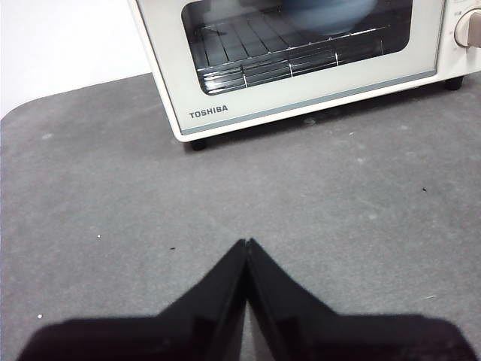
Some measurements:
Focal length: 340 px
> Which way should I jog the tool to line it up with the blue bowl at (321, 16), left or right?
right
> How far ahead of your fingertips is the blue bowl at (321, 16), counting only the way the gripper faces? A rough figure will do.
10 inches
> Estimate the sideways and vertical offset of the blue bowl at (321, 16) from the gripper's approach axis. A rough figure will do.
3 inches to the right, 4 inches up
